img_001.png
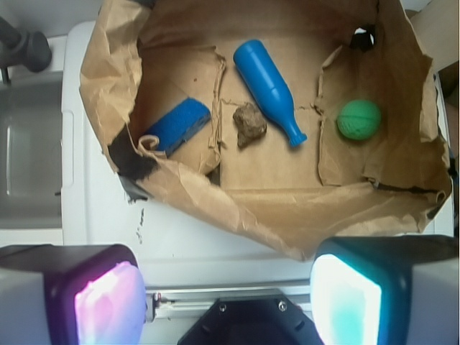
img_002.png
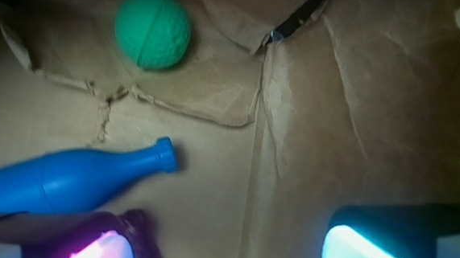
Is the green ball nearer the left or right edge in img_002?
left

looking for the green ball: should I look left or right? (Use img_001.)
right

